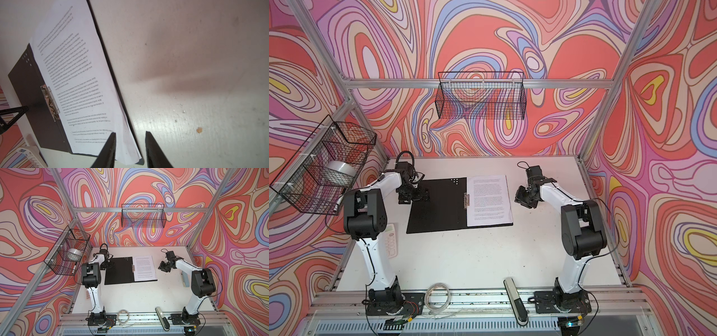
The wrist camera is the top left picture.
Q1. Sideways move to line up with the files at column 75, row 72, please.
[1] right by 110 mm
[2] left by 110 mm
A1. 2

Q2. How far ahead along the tool axis is the files at column 75, row 72 from the TCP?
[1] 71 mm
[2] 122 mm
A2. 2

Q3. Relative to the gripper, how far over to the left or right is the metal clip at column 50, row 101?
[1] right by 225 mm
[2] left by 225 mm
A3. 2

Q4. Determine, in the wrist camera frame, whether the TCP must shift up or down to point straight at the files at column 75, row 72.
[1] down
[2] up
A4. 2

Q5. how far do the fingers have to go forward to get to the metal clip at column 50, row 101
[1] 159 mm
[2] 326 mm
A5. 1

